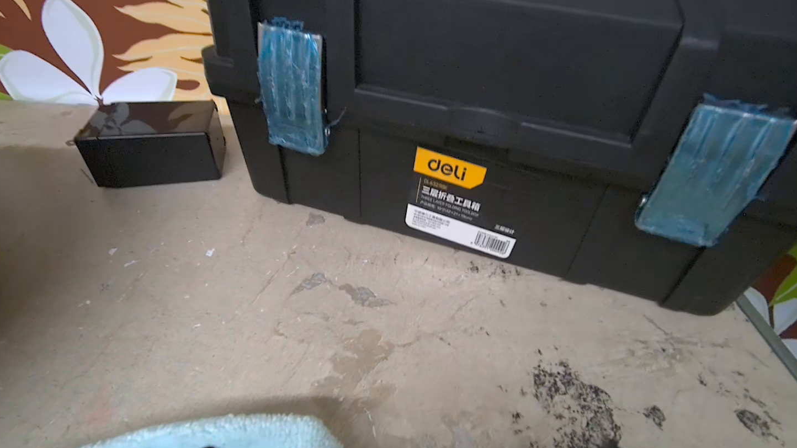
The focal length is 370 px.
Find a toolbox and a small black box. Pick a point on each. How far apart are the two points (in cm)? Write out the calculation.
Toolbox: pixel (611, 119), depth ≈ 20.7 cm
Small black box: pixel (139, 142), depth ≈ 31.8 cm
Offset across the image ≈ 34.3 cm
Depth offset = 31.8 - 20.7 = 11.1 cm
Distance = √(offset across the image² + depth offset²) = √(34.3² + 11.1²) = 36.1 cm
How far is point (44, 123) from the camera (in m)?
0.413
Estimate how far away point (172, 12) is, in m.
0.428
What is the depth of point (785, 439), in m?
0.216
